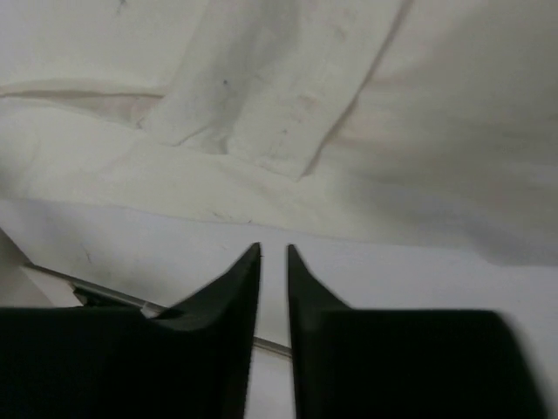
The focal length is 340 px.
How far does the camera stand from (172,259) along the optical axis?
0.334 meters

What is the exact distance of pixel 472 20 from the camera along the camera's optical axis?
0.381ft

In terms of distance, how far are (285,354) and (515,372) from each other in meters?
0.335

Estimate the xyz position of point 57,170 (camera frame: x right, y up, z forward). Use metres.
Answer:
(-0.227, 0.036, 0.336)

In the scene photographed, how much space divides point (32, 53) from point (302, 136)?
0.213m

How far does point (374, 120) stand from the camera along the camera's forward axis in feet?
0.505

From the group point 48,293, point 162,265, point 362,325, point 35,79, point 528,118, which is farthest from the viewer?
point 48,293

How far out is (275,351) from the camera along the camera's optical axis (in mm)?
343

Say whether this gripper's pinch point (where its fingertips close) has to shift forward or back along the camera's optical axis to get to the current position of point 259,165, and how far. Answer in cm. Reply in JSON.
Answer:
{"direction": "forward", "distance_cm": 5.2}

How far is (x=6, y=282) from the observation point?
66.1 centimetres

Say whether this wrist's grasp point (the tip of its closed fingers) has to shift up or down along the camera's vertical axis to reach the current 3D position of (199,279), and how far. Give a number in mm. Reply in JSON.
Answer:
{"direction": "down", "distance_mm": 52}

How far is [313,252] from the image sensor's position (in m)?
0.227

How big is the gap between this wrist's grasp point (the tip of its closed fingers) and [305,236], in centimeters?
7.4

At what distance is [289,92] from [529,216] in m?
0.121

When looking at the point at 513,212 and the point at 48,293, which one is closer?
the point at 513,212

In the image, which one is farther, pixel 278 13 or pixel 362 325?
pixel 278 13

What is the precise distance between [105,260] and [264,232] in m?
0.297

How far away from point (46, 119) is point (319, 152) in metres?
0.251

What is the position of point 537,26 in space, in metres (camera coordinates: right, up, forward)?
(0.081, 0.058, 0.110)

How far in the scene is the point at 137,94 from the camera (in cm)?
21.4

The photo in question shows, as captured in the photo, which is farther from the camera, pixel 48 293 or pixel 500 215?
pixel 48 293

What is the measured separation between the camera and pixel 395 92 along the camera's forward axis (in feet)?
0.467

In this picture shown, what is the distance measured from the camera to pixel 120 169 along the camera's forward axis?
0.278 m

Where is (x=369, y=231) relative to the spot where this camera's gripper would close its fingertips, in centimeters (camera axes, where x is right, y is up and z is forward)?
(5.2, 0.5, 4.4)

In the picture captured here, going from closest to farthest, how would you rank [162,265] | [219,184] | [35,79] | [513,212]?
1. [513,212]
2. [219,184]
3. [35,79]
4. [162,265]

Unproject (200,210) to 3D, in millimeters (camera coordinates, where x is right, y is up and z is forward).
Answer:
(-65, -3, 258)

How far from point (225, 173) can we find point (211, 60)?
2.76 inches
